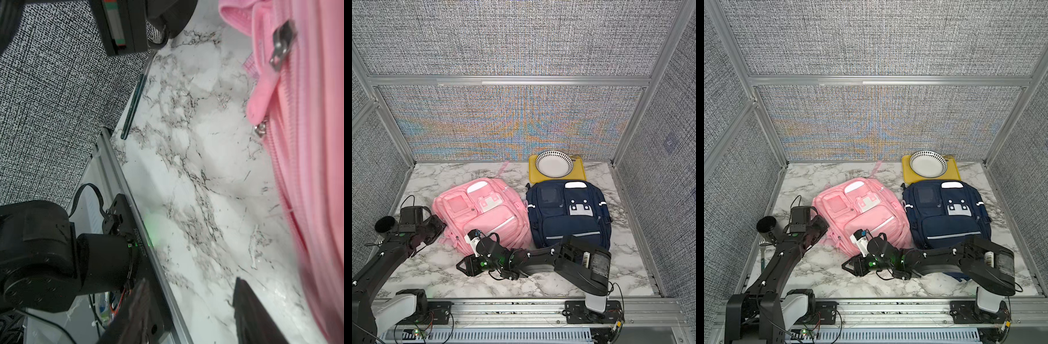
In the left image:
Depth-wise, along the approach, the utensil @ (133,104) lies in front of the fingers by 13 inches.
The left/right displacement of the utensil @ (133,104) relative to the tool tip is 5 inches left.
